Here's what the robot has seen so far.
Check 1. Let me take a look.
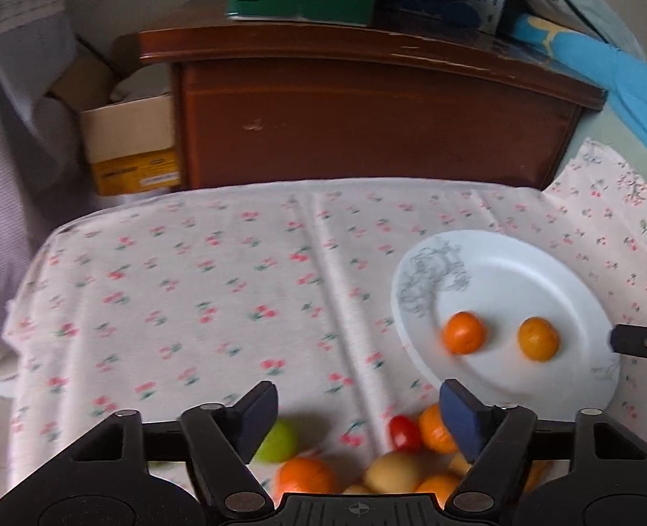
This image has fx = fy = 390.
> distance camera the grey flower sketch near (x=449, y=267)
About 12.7 inches.
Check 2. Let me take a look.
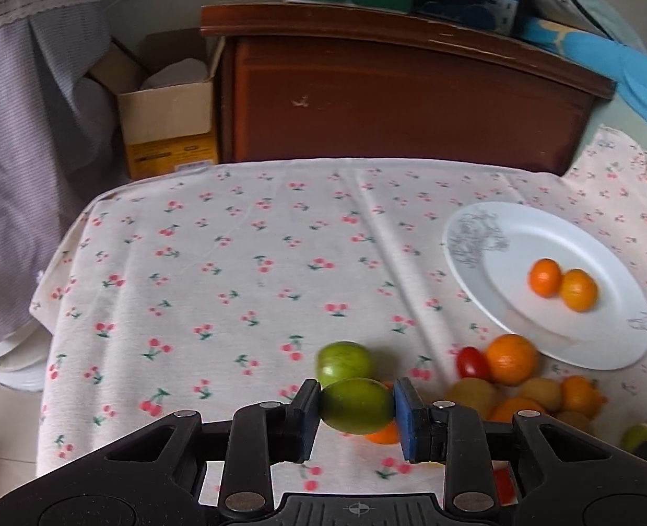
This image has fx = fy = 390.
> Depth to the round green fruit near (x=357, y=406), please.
It's about 5.4 inches away.
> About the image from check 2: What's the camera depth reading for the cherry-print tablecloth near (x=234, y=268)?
11.0 inches.
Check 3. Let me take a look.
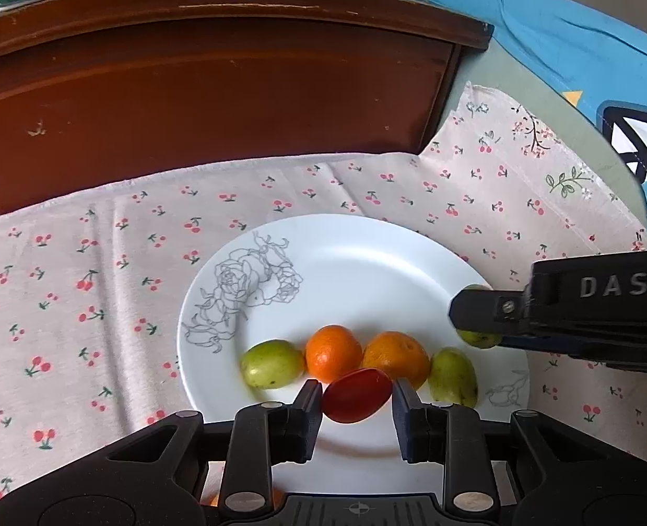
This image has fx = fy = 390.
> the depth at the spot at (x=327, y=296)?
9.6 inches.
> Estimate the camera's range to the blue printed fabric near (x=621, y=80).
8.4 inches from the camera.
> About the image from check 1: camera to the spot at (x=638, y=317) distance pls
I'd estimate 12.3 inches.
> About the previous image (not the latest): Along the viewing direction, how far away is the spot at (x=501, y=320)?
Estimated at 9.3 inches.
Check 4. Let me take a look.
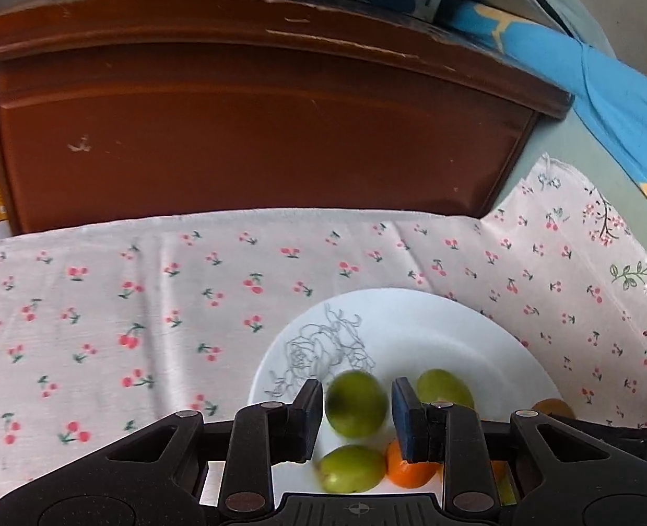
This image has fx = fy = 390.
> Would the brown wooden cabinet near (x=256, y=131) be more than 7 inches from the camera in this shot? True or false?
True.
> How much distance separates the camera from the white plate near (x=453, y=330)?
I'd estimate 10.1 inches.
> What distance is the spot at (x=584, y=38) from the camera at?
That's 12.4 inches.
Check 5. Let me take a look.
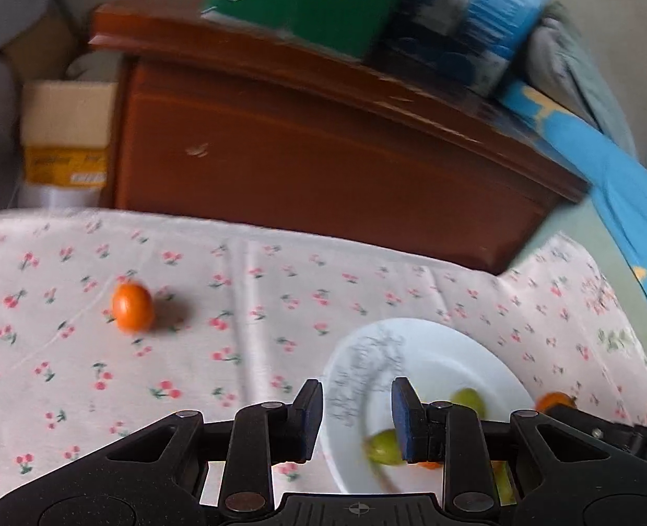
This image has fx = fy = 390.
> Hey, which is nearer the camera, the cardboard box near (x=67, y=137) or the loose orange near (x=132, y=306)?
That's the loose orange.
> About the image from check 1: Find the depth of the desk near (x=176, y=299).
Depth: 11.0 inches.
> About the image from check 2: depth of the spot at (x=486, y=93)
Close to 15.0 inches.
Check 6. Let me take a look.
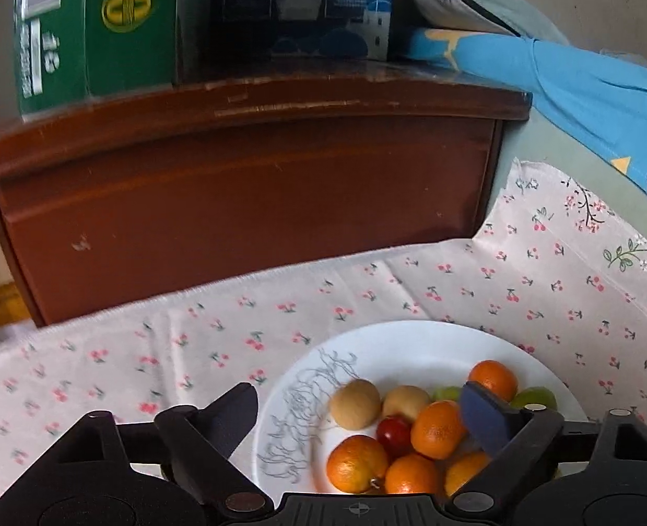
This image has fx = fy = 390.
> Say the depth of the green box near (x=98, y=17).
6.8 inches, roughly.
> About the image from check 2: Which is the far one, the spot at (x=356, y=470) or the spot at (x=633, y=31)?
The spot at (x=633, y=31) is the farther one.
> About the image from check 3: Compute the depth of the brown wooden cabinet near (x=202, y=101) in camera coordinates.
Its depth is about 11.1 inches.
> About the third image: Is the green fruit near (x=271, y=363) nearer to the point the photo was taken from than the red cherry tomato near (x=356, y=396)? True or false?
False.
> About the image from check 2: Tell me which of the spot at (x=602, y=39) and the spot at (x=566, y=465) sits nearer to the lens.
The spot at (x=566, y=465) is closest.
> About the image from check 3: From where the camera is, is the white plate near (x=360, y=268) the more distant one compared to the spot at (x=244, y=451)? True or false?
True.
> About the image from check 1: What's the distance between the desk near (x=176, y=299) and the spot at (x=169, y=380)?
Looks like 2.7 inches.
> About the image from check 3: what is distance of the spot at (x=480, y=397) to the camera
It's 7.8 inches away.
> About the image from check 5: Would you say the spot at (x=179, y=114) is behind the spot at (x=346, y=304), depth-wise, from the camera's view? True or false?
False.
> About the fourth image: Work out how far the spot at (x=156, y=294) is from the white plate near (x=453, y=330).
It's about 7.9 inches.
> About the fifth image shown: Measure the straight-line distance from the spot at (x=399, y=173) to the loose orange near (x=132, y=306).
It comes to 9.4 inches.
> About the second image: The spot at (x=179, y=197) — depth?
Close to 13.5 inches.
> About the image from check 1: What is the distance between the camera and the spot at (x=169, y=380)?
It's about 9.1 inches away.
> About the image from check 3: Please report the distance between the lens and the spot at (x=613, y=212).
I'd say 9.5 inches.
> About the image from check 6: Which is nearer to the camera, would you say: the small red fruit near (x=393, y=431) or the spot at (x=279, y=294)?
The small red fruit near (x=393, y=431) is closer.
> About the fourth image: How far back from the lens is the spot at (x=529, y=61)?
Depth: 13.4 inches.
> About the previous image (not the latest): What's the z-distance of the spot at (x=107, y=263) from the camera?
Close to 10.3 inches.
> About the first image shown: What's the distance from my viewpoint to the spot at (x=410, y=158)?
Close to 15.8 inches.
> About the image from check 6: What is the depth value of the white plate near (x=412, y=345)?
Maybe 10.3 inches.
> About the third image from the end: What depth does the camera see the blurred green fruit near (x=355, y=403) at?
Somewhere near 5.5 inches.
